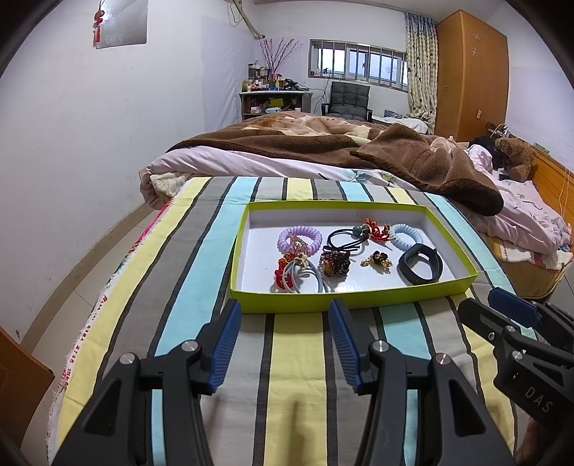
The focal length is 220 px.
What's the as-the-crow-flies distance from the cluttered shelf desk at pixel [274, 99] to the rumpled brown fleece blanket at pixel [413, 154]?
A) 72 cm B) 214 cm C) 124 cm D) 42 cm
B
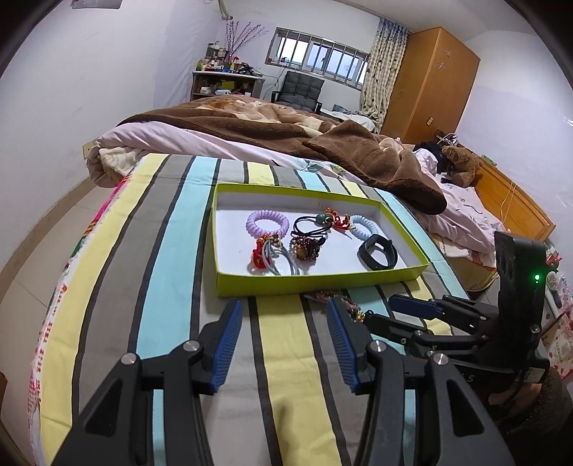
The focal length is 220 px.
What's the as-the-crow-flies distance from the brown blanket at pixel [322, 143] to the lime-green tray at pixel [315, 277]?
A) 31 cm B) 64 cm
B
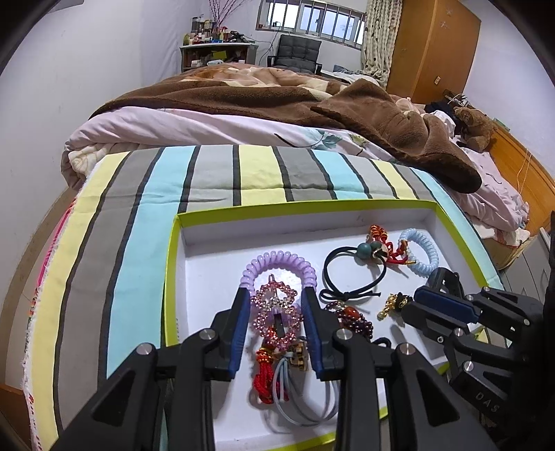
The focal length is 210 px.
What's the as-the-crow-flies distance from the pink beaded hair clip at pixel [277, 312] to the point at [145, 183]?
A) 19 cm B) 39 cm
A
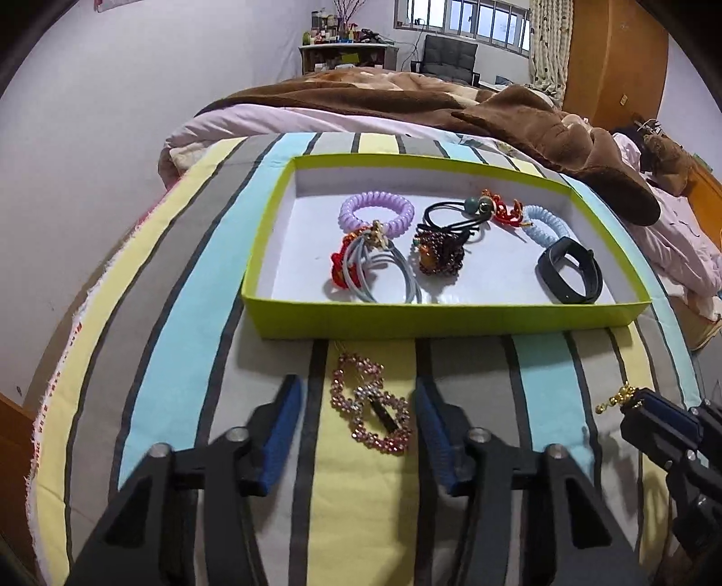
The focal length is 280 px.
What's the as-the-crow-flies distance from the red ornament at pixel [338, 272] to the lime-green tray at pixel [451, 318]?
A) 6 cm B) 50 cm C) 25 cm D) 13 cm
A
